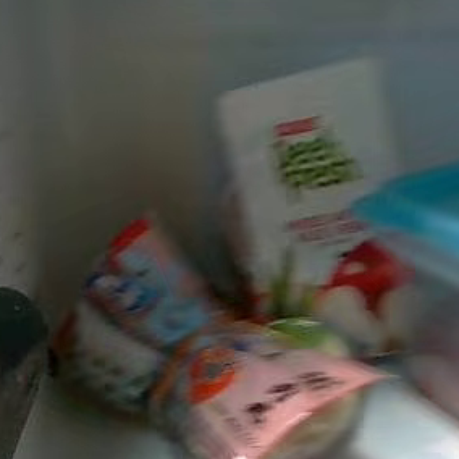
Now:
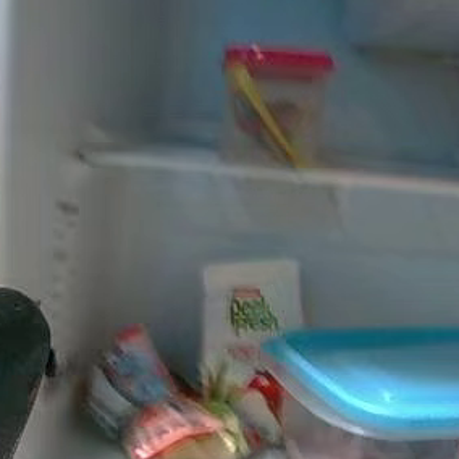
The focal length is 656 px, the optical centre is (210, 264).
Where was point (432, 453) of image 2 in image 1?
out of view
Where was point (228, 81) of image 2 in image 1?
out of view
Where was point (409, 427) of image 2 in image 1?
out of view
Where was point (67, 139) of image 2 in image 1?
out of view
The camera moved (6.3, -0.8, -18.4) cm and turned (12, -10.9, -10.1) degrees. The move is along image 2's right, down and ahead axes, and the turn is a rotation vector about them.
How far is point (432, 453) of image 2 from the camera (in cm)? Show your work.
Match in image 1: out of view, so can't triangulate
Estimated depth ≈ 31.5 cm
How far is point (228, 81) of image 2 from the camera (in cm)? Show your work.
Match in image 1: out of view, so can't triangulate
Estimated depth ≈ 37.5 cm
